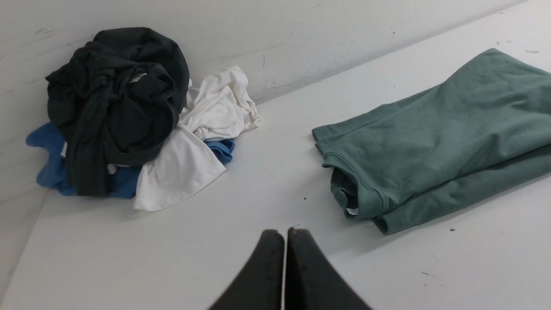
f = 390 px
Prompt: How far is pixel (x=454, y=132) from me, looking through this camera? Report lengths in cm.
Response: 47.9 cm

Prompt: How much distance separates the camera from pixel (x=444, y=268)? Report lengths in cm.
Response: 37.0 cm

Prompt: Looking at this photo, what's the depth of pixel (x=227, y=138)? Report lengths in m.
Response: 0.651 m

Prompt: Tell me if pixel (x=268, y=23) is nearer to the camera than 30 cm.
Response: No

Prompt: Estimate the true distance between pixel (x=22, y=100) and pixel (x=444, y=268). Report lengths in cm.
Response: 69.6 cm

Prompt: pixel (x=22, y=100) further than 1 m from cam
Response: No

